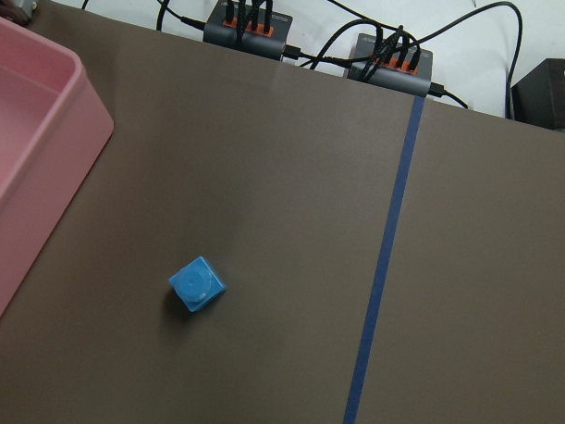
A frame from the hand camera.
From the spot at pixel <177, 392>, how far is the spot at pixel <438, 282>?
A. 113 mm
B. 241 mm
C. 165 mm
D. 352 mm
B. 241 mm
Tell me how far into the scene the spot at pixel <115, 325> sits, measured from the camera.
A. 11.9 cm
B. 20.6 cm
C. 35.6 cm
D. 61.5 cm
C. 35.6 cm
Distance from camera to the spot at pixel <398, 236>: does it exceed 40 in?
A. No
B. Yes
A. No
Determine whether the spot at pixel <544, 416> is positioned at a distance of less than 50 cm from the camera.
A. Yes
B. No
A. Yes
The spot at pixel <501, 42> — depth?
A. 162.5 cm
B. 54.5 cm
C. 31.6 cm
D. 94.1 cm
B. 54.5 cm
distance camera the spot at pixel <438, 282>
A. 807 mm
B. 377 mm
B. 377 mm
